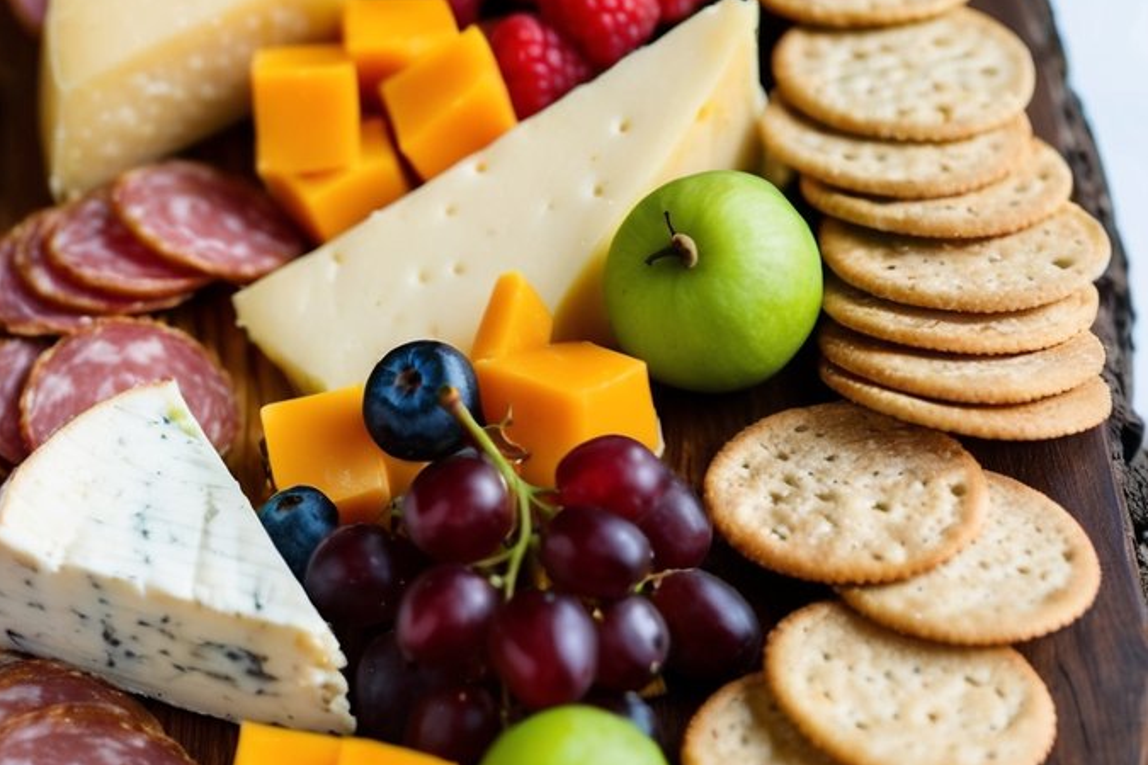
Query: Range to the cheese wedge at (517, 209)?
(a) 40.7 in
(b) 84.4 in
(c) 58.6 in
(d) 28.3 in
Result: (d)
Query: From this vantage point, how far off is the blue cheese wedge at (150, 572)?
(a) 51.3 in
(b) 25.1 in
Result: (b)
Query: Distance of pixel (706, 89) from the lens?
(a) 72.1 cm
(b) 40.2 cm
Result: (a)
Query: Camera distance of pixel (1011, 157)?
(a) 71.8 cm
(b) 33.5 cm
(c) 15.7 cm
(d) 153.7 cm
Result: (a)
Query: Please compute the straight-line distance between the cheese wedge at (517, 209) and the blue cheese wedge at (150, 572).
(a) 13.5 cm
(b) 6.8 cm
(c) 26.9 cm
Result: (a)
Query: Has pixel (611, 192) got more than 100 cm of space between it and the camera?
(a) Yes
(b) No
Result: (b)
